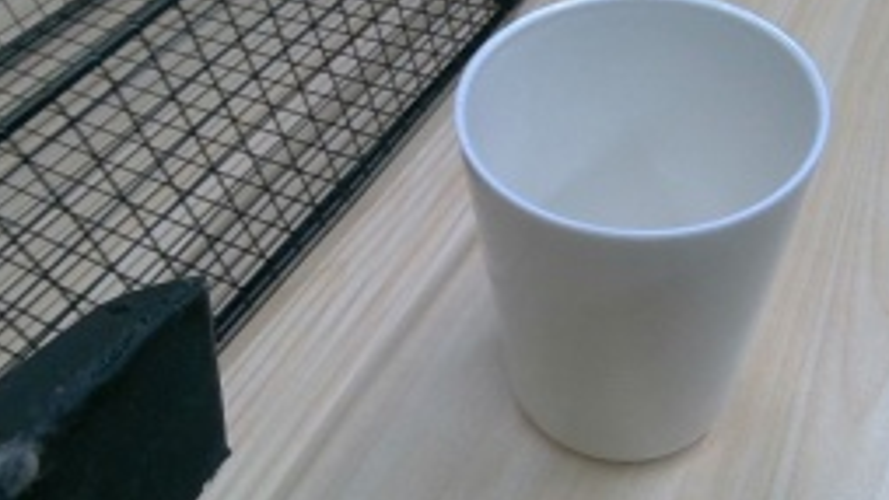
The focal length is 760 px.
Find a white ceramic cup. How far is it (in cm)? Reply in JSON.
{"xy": [645, 99], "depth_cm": 18.8}
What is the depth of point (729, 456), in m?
0.204
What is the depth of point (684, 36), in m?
0.171
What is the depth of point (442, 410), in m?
0.220
